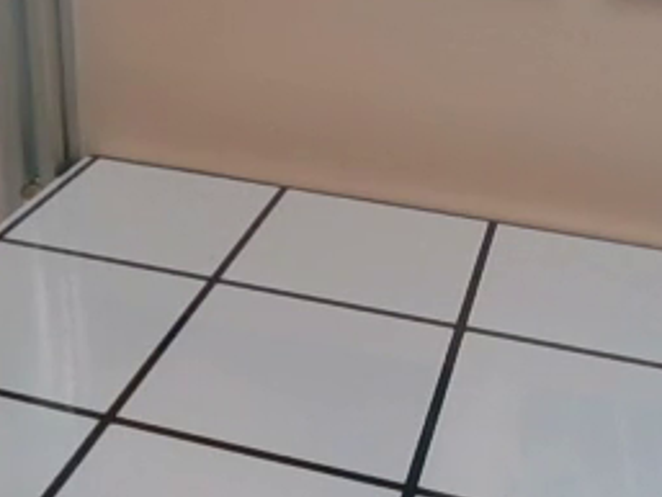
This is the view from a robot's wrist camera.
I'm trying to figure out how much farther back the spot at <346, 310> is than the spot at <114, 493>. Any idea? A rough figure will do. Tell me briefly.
About 105 mm.
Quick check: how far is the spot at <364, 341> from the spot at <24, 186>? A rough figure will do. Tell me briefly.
That's roughly 227 mm.
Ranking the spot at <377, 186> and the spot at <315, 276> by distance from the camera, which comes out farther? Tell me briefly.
My answer is the spot at <377, 186>.
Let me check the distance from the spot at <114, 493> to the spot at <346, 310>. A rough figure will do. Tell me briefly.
Just about 135 mm.
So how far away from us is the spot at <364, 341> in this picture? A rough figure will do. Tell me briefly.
It's roughly 379 mm from the lens.
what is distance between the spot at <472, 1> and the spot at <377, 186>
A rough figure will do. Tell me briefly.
approx 99 mm
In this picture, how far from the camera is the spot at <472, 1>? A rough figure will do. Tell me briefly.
I'd estimate 474 mm.
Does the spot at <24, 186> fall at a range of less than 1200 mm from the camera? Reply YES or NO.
YES
